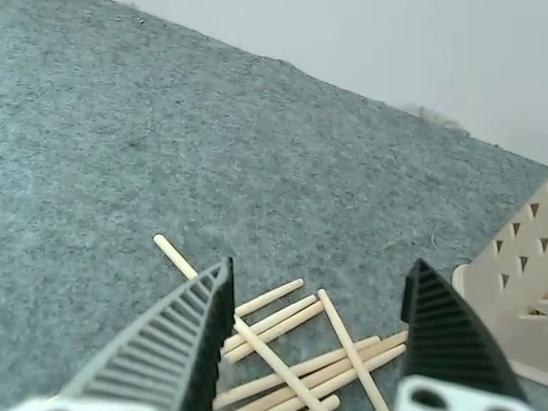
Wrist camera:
[request] please estimate depth for the chopsticks at pixel (292, 351)
[reply] Approximately 8.3 in.
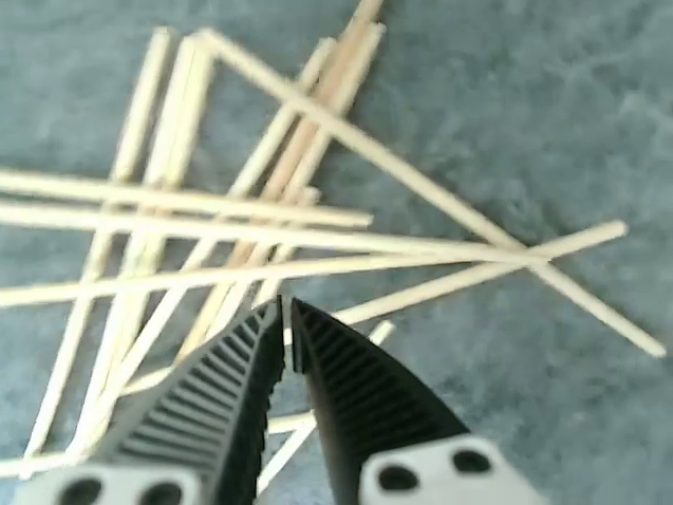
[request] please estimate depth for the crossed chopsticks at pixel (316, 237)
[reply] Approximately 6.6 in.
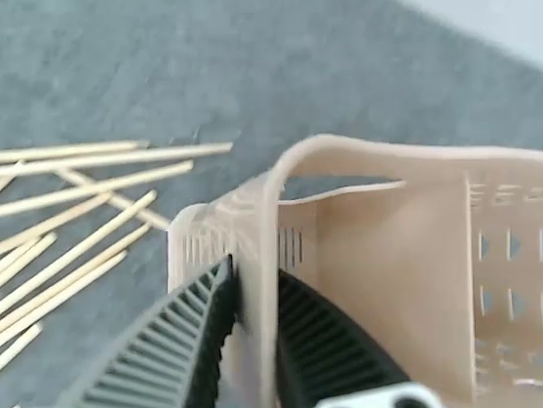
[request] please estimate depth for the grey counter at pixel (121, 60)
[reply] Approximately 11.5 in.
